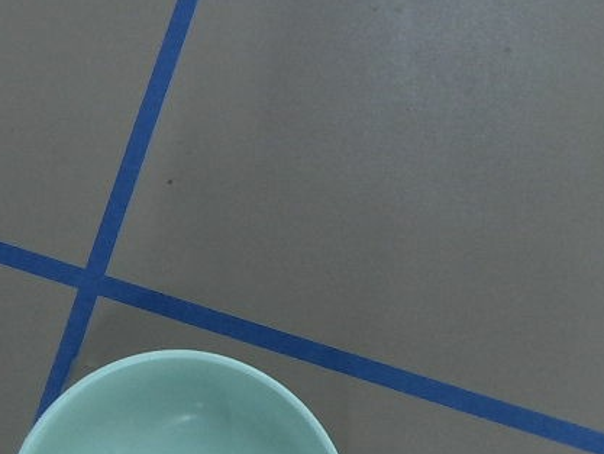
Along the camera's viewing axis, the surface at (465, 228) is 12.4 inches out.
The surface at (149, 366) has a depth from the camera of 10.2 inches.
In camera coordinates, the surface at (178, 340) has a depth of 12.3 inches.
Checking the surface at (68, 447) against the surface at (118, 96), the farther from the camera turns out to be the surface at (118, 96).
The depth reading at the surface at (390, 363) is 12.2 inches.
